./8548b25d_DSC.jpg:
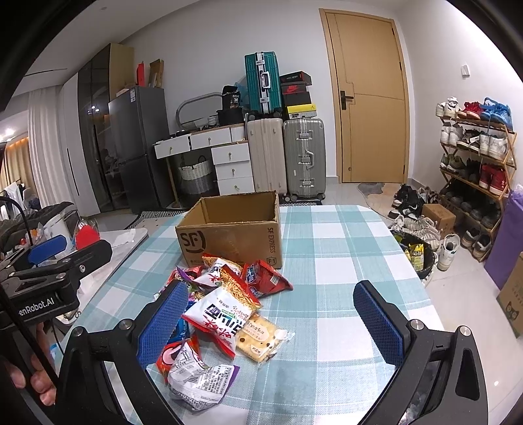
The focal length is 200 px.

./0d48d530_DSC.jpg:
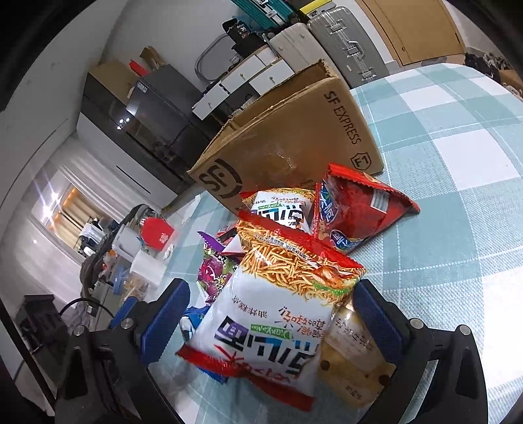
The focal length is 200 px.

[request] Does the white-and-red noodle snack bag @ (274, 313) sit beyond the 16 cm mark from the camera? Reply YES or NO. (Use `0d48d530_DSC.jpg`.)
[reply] NO
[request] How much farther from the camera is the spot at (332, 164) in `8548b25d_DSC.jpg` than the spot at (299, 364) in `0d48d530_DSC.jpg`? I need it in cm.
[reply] 251.2 cm
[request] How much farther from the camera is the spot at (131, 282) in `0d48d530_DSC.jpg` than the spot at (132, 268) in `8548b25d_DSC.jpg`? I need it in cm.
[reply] 27.4 cm
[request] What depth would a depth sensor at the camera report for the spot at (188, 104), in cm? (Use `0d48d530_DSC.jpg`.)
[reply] Around 206.7 cm
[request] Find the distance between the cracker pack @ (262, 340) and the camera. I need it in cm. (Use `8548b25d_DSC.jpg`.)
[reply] Around 25.7 cm
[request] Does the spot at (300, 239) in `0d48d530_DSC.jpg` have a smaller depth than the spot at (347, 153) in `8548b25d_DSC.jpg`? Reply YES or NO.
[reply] YES
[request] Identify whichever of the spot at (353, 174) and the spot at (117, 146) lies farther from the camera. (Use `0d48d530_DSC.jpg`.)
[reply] The spot at (117, 146)
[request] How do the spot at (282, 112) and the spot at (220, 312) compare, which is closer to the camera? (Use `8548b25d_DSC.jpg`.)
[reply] The spot at (220, 312)
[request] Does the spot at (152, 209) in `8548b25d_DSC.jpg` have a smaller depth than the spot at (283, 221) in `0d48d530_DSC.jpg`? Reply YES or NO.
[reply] NO
